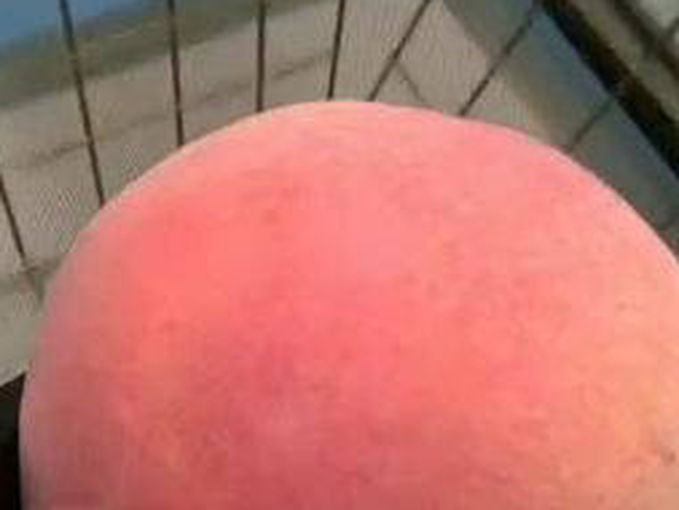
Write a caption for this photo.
A close-up of a rosy, peach-like object in front of thin wire bars.
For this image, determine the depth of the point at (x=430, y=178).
8 centimetres.
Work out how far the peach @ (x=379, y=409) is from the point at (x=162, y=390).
2 centimetres.
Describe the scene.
A large, rounded, pinkish-red object that looks like a peach fills most of the view. Behind it are thin dark bars like those of a wire rack or basket, over a pale, finely textured surface. Patches of blue show at the upper left and upper right.
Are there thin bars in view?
Yes, several thin dark bars are visible behind the large object.
